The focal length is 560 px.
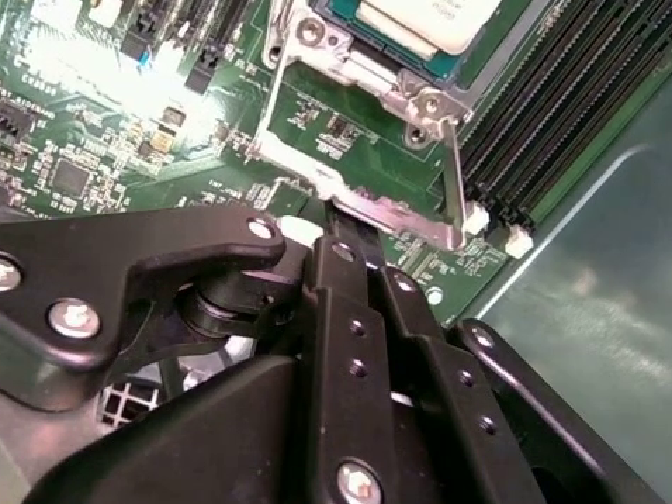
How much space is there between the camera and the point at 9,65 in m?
0.171

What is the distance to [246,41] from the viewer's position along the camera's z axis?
17.5 cm

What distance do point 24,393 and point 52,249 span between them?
0.071 feet

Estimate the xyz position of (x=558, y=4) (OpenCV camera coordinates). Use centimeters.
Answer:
(7.0, -7.8, 17.9)

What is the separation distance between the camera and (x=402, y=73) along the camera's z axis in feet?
0.599

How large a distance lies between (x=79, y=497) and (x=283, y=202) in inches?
6.27

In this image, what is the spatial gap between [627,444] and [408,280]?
0.078 m

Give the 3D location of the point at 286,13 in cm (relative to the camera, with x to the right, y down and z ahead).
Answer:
(-1.5, -7.3, 16.9)

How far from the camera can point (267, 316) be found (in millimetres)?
115

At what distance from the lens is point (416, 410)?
0.313ft

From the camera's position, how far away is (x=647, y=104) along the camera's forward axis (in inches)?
7.82

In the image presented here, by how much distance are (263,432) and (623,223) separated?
6.32 inches

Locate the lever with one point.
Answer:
(406, 214)

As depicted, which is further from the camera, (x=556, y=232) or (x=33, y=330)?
(x=556, y=232)

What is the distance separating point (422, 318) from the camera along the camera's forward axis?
0.117m

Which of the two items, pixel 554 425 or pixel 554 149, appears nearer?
pixel 554 425

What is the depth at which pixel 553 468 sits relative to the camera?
103mm

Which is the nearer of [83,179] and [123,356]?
[123,356]
